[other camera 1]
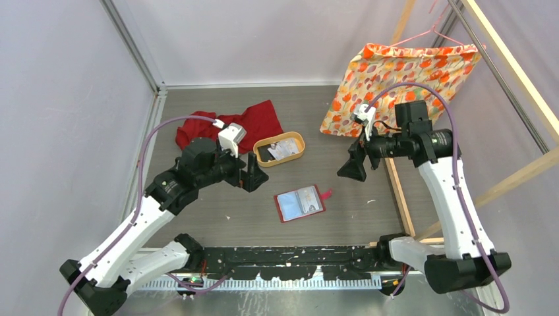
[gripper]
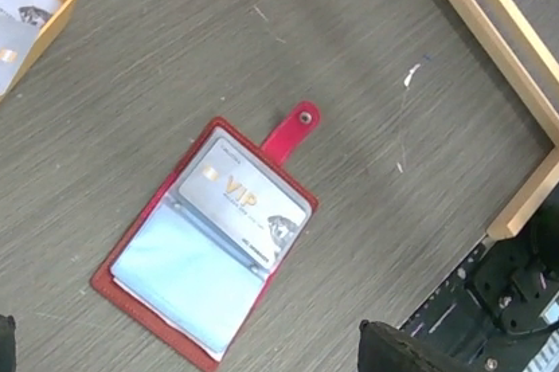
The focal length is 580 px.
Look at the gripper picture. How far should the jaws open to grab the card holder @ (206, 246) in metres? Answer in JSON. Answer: {"answer_m": 0.099}
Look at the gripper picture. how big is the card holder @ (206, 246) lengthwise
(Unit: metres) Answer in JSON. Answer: {"answer_m": 0.201}
